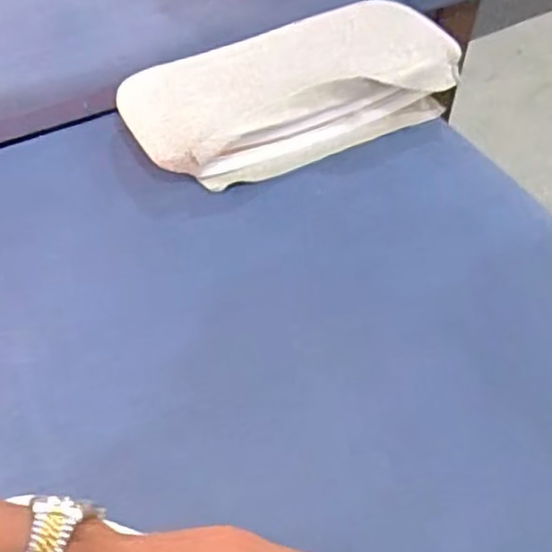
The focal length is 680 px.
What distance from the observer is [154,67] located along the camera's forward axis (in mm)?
955

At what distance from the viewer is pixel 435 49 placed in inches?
36.73

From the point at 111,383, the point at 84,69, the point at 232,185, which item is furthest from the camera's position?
the point at 84,69

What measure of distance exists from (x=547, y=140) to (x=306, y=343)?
1.652 metres

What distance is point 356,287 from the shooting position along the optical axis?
755 millimetres

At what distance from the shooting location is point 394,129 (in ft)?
3.153

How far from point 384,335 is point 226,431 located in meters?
0.194

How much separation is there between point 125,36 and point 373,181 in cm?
47.7

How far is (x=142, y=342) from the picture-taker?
723 millimetres

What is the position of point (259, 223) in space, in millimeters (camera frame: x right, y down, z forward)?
(-22, -61, 823)

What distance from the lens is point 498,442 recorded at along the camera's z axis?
2.104ft

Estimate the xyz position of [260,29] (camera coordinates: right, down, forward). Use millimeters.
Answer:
(-27, -370, 1070)

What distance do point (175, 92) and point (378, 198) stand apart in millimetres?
301

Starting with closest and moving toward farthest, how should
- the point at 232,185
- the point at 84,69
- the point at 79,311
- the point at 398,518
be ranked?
the point at 398,518 → the point at 79,311 → the point at 232,185 → the point at 84,69

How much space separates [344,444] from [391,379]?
0.085m

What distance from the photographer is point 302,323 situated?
2.385ft

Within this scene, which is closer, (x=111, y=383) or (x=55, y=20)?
(x=111, y=383)

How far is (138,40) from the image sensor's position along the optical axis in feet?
3.494

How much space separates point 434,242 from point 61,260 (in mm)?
442

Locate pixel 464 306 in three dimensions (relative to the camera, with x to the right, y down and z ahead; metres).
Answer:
(0.196, 0.035, 0.734)

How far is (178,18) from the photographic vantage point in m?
1.094

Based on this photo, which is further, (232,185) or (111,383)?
(232,185)

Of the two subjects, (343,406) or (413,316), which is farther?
(413,316)
